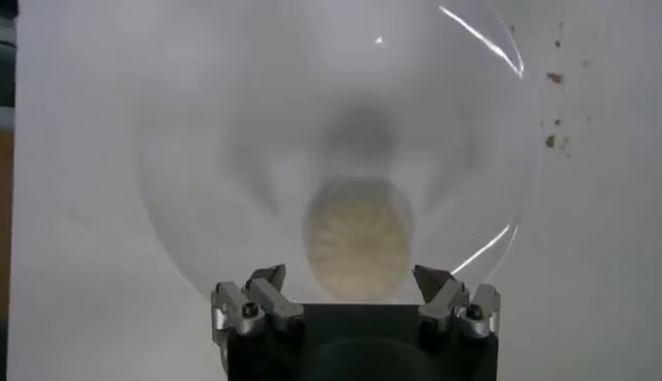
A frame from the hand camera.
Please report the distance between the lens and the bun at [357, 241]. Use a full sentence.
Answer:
By my estimate, the bun at [357, 241] is 280 millimeters from the camera.
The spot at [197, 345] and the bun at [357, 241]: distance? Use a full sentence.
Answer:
The distance separating the spot at [197, 345] and the bun at [357, 241] is roughly 157 millimeters.
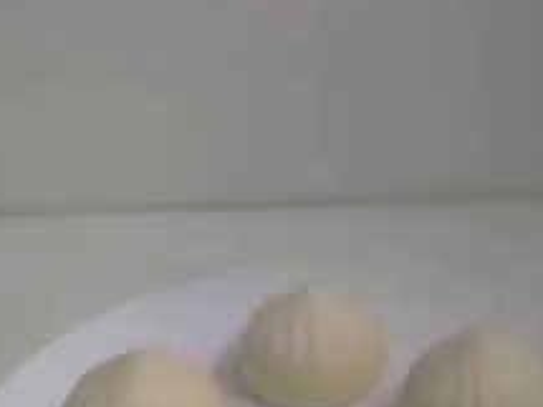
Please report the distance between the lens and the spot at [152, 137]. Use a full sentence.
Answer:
By my estimate, the spot at [152, 137] is 642 millimeters from the camera.
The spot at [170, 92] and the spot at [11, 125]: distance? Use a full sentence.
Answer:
The distance separating the spot at [170, 92] and the spot at [11, 125] is roughly 125 millimeters.
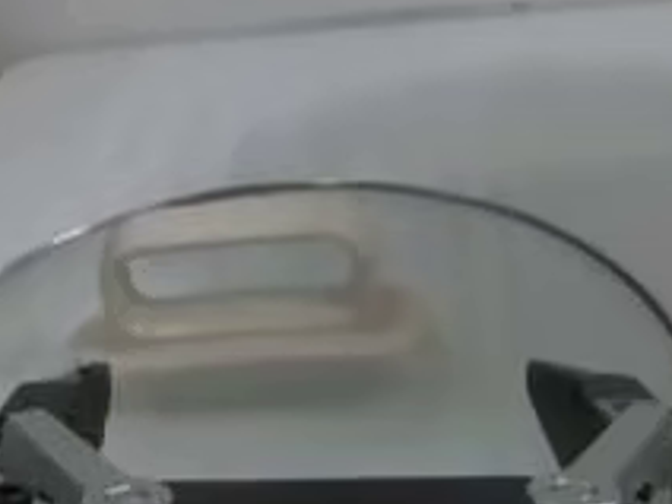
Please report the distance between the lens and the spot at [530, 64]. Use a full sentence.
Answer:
By my estimate, the spot at [530, 64] is 577 millimeters from the camera.
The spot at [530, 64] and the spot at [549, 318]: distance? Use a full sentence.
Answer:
The distance separating the spot at [530, 64] and the spot at [549, 318] is roughly 241 millimeters.
